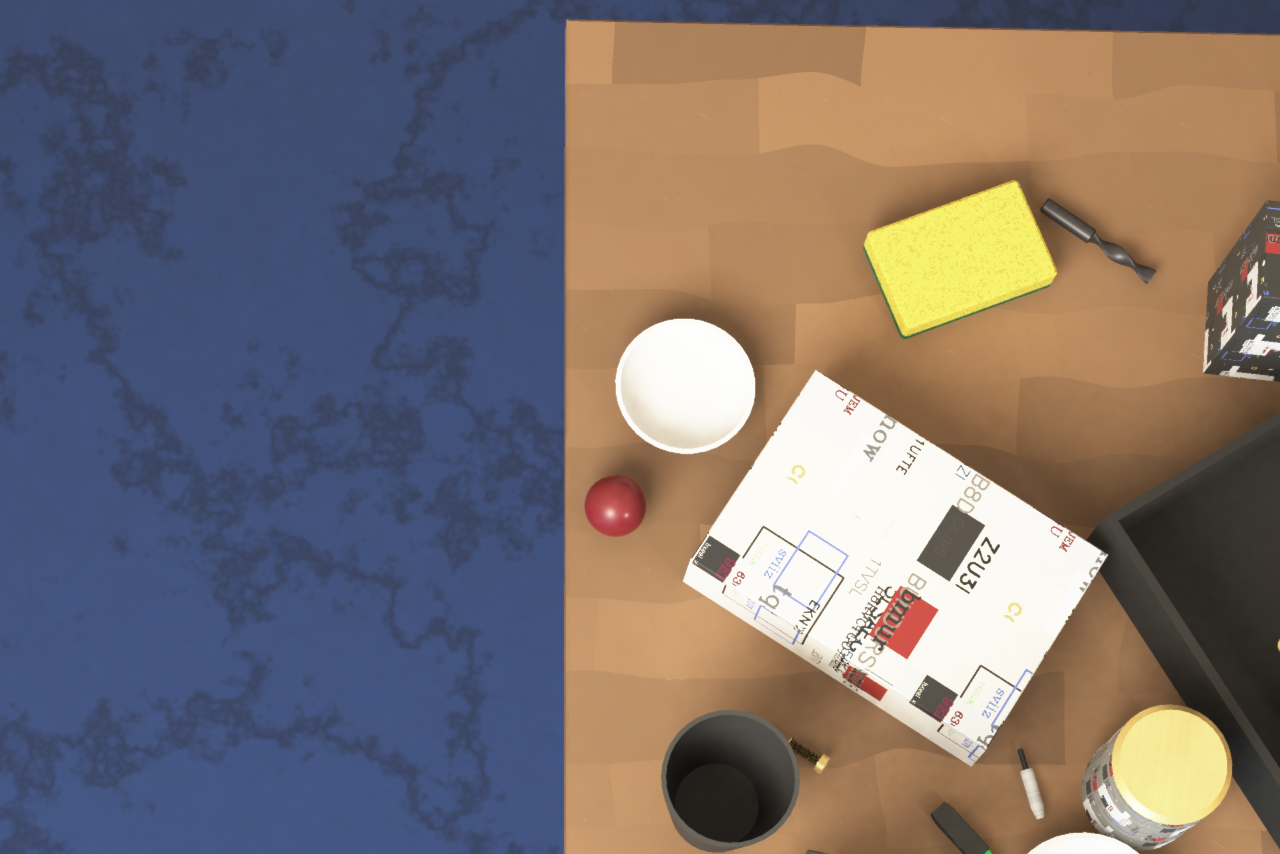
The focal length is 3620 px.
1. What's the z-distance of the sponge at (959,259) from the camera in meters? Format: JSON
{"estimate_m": 2.36}
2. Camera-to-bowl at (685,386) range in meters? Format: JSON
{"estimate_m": 2.35}
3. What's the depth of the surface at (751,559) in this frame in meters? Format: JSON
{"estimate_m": 2.26}
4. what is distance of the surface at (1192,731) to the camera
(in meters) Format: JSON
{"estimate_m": 2.20}
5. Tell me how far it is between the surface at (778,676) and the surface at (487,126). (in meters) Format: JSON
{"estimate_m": 1.11}
